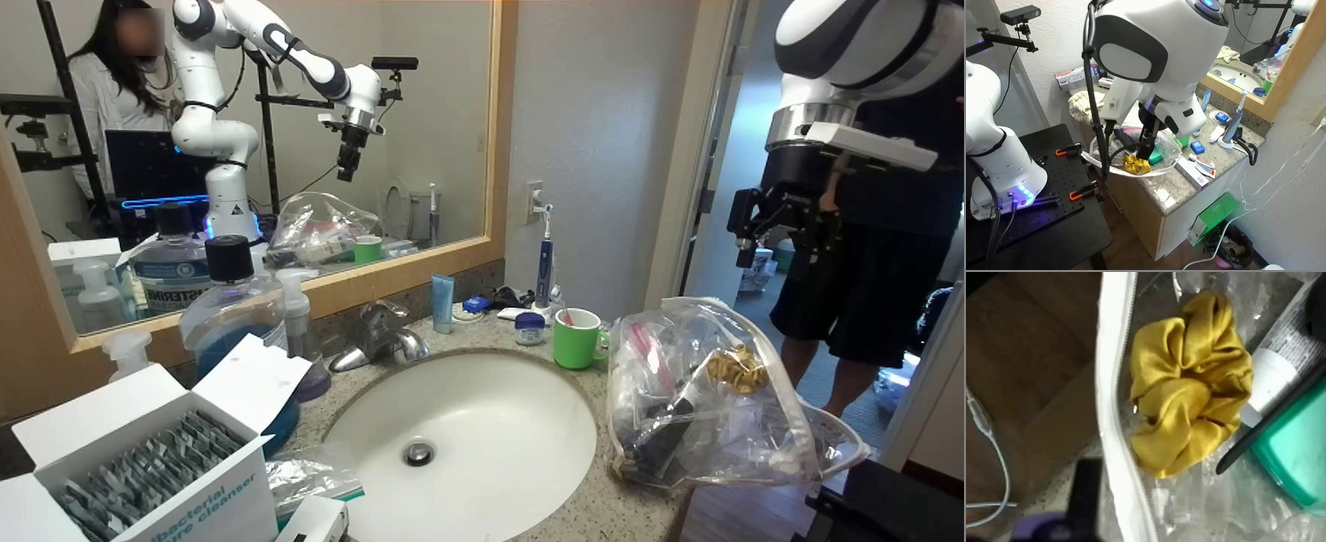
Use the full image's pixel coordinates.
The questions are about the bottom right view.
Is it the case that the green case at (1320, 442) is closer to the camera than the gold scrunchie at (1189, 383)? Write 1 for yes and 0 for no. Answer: 0
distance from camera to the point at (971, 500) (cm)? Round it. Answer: about 116 cm
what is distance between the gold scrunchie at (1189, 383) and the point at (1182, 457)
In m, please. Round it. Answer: about 0.05 m
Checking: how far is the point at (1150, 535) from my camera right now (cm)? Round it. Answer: about 29 cm
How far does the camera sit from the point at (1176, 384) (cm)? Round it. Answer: about 29 cm
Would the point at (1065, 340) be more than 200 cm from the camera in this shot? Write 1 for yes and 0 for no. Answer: 0
